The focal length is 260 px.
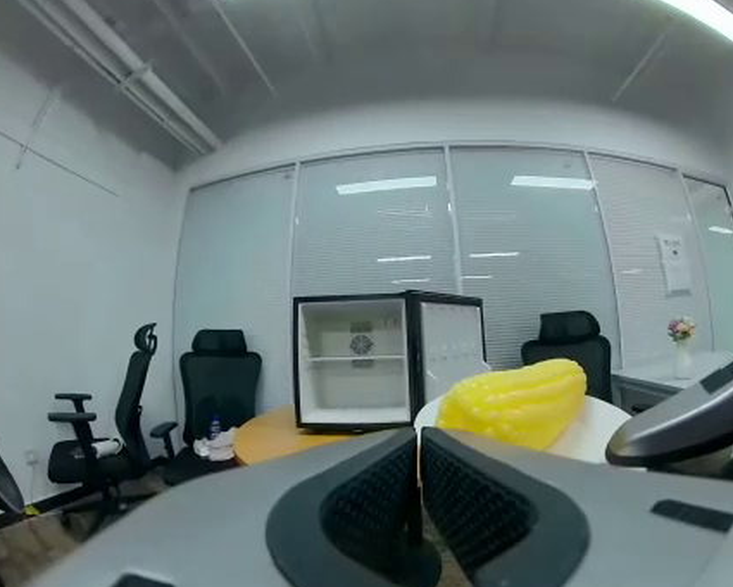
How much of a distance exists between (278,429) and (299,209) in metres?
1.384

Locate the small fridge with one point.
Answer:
[361, 365]

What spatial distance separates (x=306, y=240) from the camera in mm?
1711

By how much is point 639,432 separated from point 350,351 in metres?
1.006

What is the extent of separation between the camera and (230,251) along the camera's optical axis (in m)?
1.833

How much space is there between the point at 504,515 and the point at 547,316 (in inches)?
54.78

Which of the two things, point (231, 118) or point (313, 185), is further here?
point (231, 118)

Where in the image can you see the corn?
(516, 397)

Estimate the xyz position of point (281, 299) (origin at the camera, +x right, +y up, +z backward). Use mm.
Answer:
(-542, -37, -1673)

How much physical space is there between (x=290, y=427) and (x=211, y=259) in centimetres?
148.3

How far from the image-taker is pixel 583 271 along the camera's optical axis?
1297mm

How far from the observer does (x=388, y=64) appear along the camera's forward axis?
1891 millimetres

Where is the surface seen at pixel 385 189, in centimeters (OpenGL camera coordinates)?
(11.1, 69.3, -166.6)

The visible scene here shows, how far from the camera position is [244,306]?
5.667ft

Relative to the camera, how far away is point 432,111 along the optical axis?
1719mm

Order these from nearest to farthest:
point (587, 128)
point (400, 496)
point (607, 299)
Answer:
point (400, 496), point (607, 299), point (587, 128)

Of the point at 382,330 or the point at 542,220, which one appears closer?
the point at 382,330

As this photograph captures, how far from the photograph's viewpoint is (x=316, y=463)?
78mm

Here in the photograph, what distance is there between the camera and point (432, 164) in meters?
1.633
